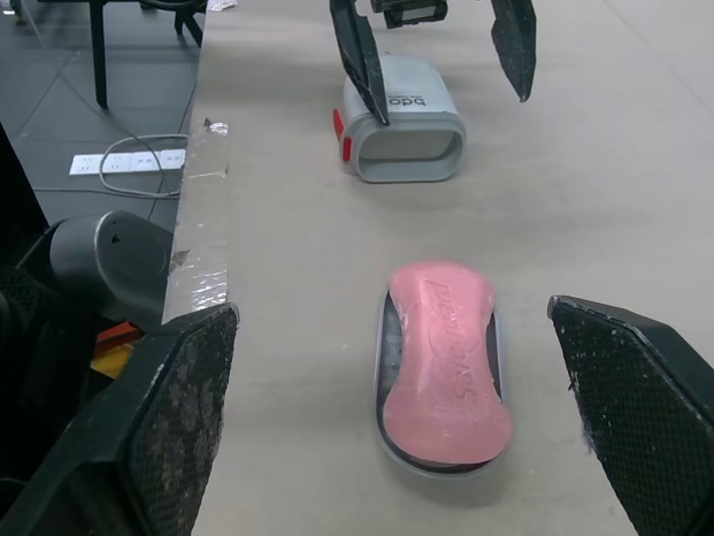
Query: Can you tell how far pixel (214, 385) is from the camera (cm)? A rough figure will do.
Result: I'd estimate 8 cm.
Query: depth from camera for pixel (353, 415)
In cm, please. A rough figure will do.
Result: About 18 cm from the camera.
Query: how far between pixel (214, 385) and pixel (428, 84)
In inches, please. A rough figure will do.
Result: Around 9 in, point to point.
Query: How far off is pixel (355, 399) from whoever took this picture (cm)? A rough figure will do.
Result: Pixel (355, 399) sits about 19 cm away.
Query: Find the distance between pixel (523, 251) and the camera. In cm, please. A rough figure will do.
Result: Estimated at 25 cm.
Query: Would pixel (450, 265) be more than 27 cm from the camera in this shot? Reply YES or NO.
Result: NO
